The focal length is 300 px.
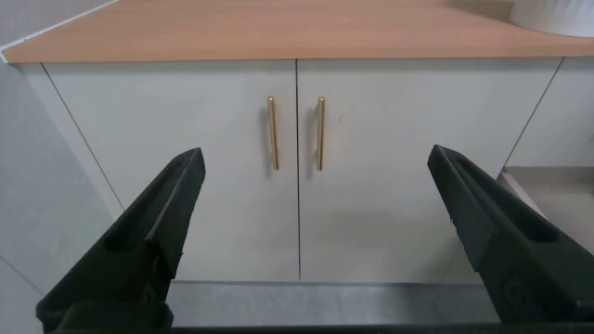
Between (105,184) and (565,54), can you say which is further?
(105,184)

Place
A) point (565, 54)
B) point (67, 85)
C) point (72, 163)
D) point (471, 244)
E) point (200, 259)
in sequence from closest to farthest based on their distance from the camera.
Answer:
point (471, 244) < point (565, 54) < point (67, 85) < point (72, 163) < point (200, 259)

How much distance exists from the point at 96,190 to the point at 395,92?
648mm

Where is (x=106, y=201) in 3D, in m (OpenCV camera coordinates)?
(-0.430, 0.070, 0.695)

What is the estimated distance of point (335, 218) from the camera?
72.3cm

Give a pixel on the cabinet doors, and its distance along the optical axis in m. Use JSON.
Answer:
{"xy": [291, 185], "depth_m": 0.650}

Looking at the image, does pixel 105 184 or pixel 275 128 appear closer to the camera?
pixel 275 128

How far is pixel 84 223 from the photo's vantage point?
644 millimetres

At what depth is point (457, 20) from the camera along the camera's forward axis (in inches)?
22.29

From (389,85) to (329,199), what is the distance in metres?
0.28

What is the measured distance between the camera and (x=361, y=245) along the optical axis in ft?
2.61

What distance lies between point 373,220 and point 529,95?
1.268 feet

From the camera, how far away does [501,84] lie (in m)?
0.49

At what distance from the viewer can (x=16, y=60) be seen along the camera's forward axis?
474mm

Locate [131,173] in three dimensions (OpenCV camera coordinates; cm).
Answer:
(-34.0, 0.4, 63.4)

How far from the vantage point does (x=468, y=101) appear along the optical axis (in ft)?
1.68

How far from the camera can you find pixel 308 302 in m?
1.00

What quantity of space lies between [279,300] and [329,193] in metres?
0.52
